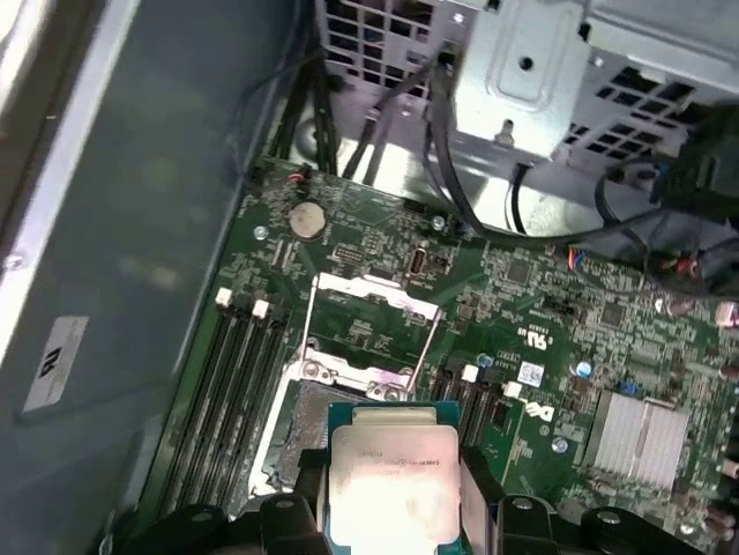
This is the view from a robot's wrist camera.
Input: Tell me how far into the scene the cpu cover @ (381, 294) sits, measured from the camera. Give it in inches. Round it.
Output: 10 inches
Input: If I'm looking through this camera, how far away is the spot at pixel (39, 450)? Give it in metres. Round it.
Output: 0.15 metres
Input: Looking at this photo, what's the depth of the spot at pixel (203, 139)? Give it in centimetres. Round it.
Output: 20 centimetres
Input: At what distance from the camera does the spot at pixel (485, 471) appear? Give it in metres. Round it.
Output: 0.13 metres
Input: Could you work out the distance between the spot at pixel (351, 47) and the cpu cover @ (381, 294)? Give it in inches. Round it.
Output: 5 inches
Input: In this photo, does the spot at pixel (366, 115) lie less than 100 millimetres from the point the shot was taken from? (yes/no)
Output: no
